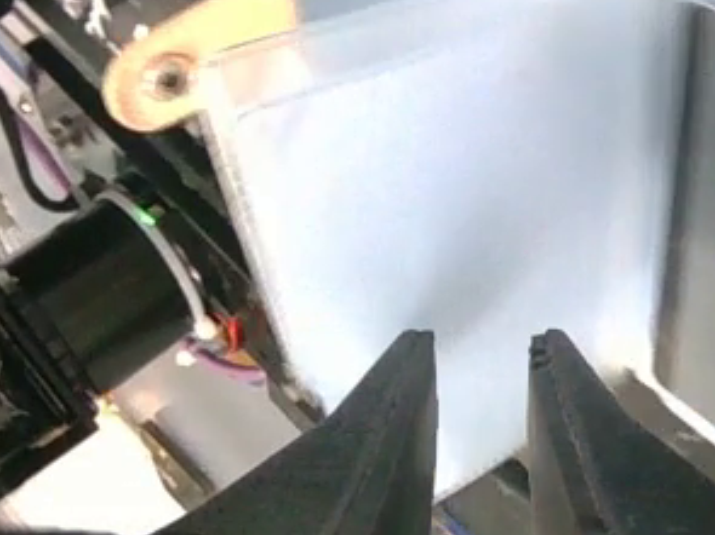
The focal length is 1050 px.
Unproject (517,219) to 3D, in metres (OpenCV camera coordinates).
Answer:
(0.023, -0.007, 0.151)

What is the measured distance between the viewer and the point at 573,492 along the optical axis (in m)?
0.086

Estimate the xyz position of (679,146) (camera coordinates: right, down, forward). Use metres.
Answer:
(0.046, -0.017, 0.144)

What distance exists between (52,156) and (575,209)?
364 mm

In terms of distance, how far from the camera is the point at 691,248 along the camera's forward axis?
156 mm

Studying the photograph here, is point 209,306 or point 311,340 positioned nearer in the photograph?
point 311,340

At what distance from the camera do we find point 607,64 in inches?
5.53

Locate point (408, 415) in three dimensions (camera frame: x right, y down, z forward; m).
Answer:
(0.006, 0.015, 0.108)

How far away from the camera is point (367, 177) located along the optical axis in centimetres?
13.7

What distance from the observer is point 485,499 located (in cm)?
34.5

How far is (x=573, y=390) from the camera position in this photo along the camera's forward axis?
0.111 m

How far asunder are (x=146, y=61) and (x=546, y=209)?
0.098 meters

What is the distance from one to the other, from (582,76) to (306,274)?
0.152 ft

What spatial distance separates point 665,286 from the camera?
0.167 m

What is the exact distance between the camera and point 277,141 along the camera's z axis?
0.129m

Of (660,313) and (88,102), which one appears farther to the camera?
(88,102)

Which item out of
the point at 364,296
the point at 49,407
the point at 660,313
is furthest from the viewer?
the point at 49,407

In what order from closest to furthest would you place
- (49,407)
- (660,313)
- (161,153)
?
(660,313)
(49,407)
(161,153)

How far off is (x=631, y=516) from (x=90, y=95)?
370mm

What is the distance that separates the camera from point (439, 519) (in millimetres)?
386

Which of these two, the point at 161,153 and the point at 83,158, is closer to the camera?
the point at 161,153
